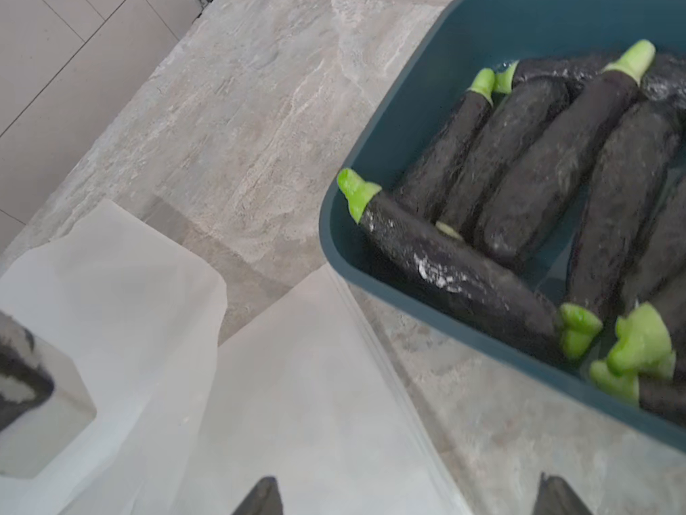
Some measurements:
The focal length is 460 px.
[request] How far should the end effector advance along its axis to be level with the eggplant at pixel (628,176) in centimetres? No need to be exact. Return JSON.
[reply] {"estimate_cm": 19}
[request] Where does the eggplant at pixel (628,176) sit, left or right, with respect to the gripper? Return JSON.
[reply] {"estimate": "right"}
